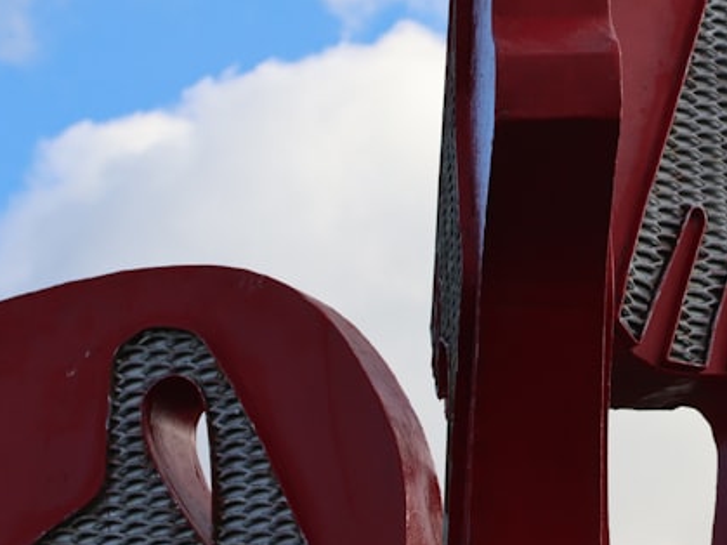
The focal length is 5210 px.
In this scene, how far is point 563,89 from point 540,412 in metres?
1.30

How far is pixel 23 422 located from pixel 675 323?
6.90 feet

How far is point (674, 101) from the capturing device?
11.9 m

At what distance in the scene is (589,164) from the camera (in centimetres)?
890

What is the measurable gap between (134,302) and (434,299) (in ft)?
2.51

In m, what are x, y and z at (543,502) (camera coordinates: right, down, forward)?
(0.34, 0.44, 9.95)

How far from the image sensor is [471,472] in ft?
32.4

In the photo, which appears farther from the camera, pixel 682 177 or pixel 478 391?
pixel 682 177

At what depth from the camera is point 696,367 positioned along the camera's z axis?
1174cm

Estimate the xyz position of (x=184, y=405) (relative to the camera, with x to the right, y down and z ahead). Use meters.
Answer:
(-0.45, 0.33, 13.06)

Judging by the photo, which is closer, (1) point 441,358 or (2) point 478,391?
(2) point 478,391

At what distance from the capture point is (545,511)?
32.7 ft

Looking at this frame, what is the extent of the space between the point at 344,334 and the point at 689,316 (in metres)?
1.03

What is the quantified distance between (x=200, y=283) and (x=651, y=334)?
60.7 inches

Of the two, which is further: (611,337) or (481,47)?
(611,337)

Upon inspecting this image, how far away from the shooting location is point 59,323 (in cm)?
1309

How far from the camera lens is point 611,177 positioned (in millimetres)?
9010

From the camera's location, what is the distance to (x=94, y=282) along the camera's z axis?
13.0m

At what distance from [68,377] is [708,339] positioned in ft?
6.43

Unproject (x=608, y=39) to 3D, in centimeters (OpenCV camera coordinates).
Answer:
(41, -39, 874)

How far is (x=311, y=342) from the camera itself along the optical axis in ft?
40.8
